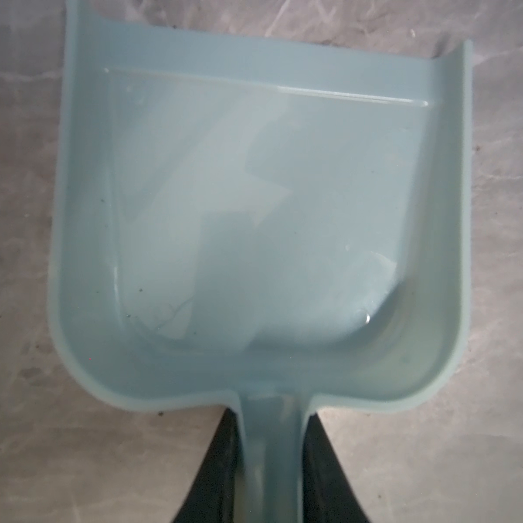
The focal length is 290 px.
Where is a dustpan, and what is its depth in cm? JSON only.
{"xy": [258, 271], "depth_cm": 10.6}
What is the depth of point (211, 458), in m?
0.077
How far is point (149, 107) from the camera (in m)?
0.100
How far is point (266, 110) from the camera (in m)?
0.103
